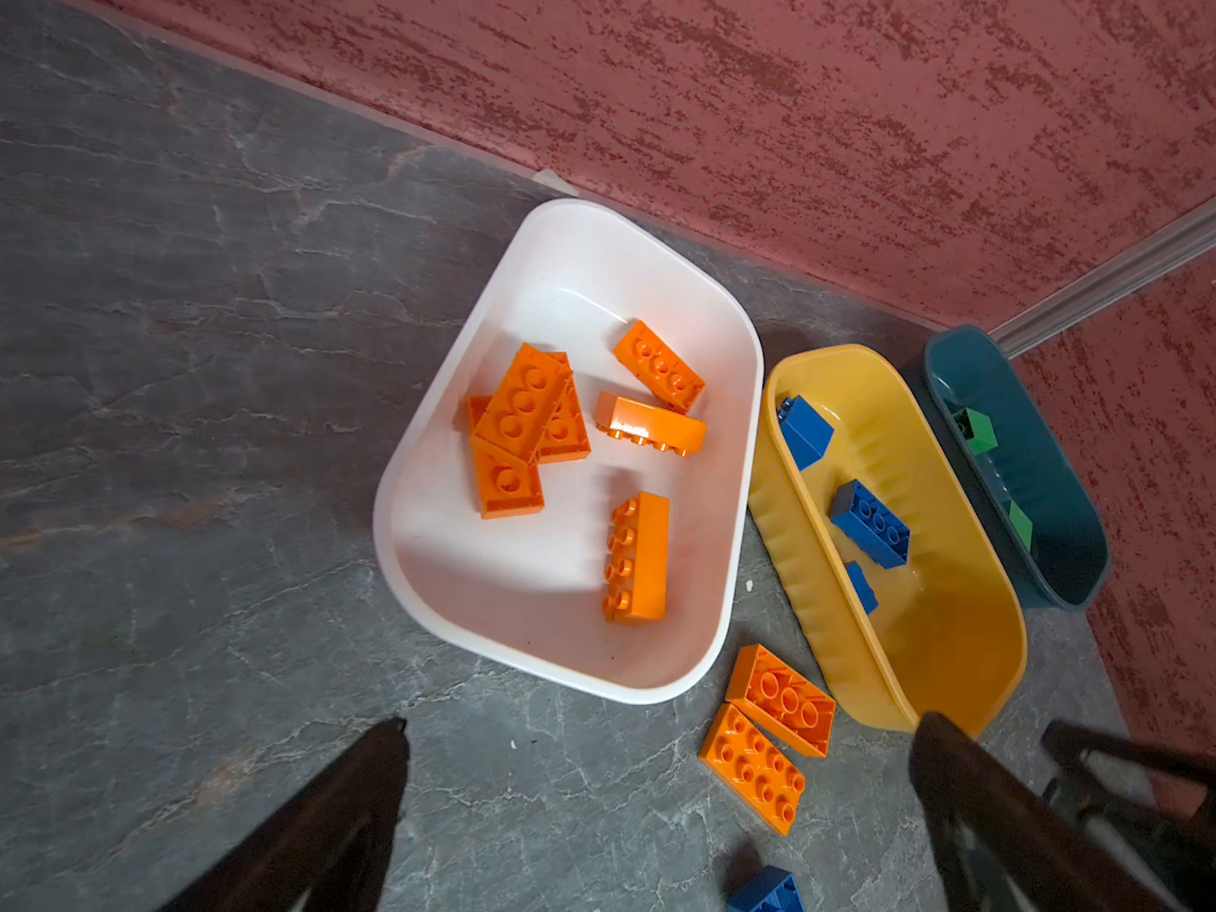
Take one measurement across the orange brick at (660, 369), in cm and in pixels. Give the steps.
Physical size ≈ 6.4 cm
Edge pixels: (625, 335), (694, 403)
Size in the image = √((694 − 625)² + (403 − 335)²) = 97 px
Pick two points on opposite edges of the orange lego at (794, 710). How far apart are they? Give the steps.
Physical size ≈ 7.2 cm
Edge pixels: (735, 666), (830, 737)
Size in the image = √((830 − 735)² + (737 − 666)²) = 119 px
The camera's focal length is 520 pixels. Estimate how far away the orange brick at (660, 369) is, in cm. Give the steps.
Depth = focal length × physical size / size in the image = 520 × 6.4 / 97 = 34.3 cm
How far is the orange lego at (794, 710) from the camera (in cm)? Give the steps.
Depth = focal length × physical size / size in the image = 520 × 7.2 / 119 = 31.5 cm
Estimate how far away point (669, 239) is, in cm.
43.3
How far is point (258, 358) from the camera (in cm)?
25.0
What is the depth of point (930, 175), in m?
0.453
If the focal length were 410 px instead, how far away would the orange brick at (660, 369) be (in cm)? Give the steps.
Depth = focal length × physical size / size in the image = 410 × 6.4 / 97 = 27.1 cm
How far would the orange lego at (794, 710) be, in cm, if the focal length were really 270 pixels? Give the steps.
Depth = focal length × physical size / size in the image = 270 × 7.2 / 119 = 16.3 cm
